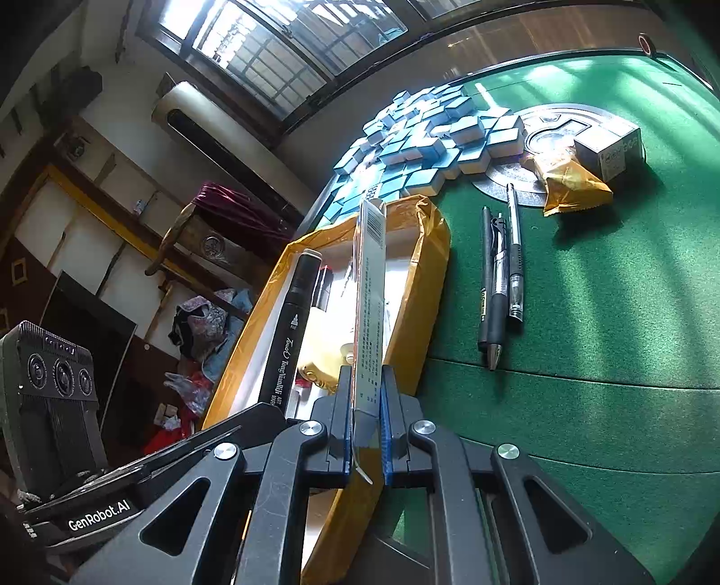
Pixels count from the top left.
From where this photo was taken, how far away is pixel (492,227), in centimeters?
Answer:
That's 20.6 centimeters.
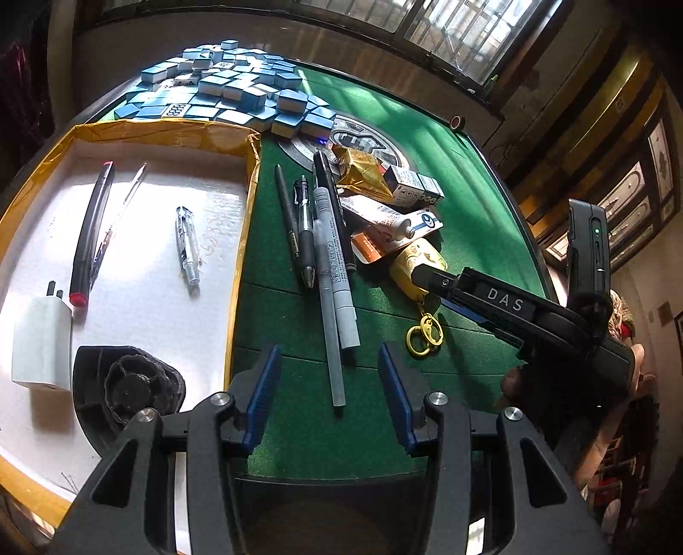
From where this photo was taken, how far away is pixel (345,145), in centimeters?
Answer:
That's 33.9 centimeters.
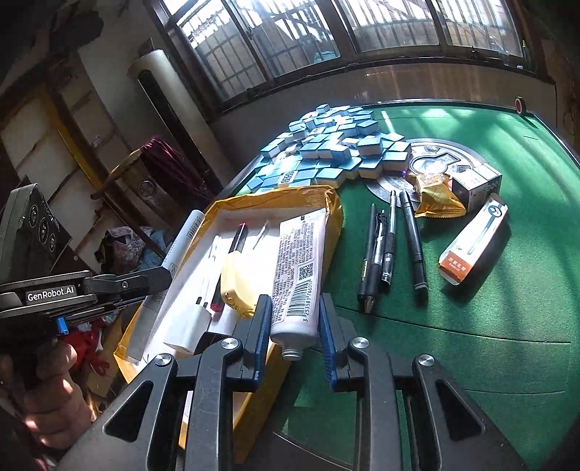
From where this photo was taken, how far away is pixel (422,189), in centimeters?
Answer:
That's 22.5 centimeters.
